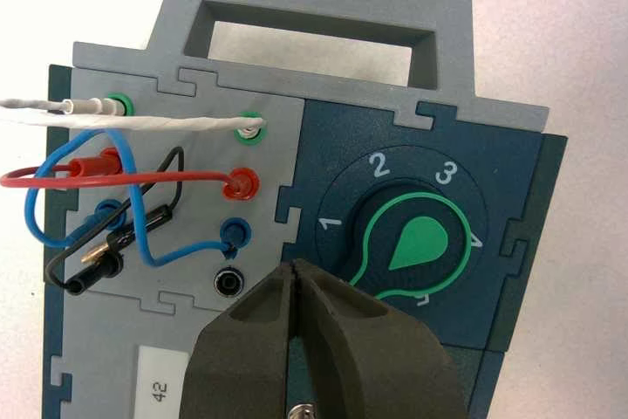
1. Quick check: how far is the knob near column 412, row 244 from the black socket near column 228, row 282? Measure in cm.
8.1 cm
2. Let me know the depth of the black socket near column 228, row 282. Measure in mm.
172 mm
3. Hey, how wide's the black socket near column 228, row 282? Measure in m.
0.013 m
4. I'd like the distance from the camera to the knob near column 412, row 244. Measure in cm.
14.4 cm
